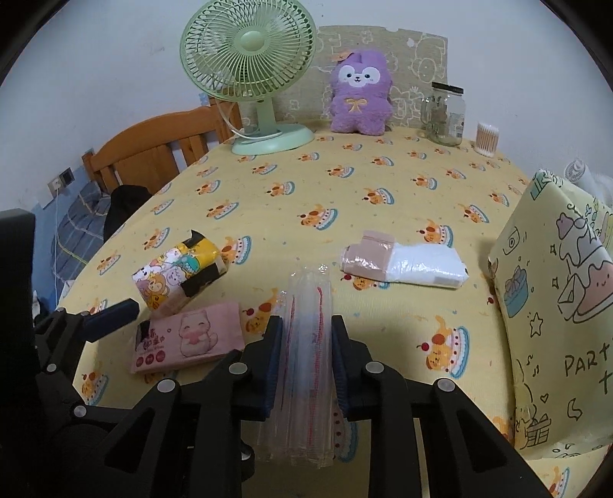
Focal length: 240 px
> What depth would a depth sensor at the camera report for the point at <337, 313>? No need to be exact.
~152 mm
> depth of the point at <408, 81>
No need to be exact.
~405 mm
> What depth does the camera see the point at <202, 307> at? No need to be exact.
~167 mm
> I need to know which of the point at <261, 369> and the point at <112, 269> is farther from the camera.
the point at <112, 269>
